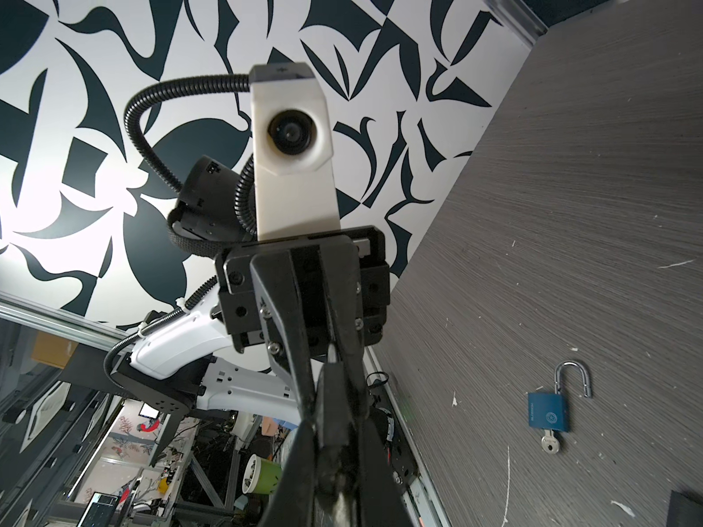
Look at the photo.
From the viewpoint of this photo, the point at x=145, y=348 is 35 centimeters away.
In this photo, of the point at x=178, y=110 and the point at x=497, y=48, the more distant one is the point at x=497, y=48.
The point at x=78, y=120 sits 54 centimeters from the camera.
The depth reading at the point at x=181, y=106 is 58 centimeters.
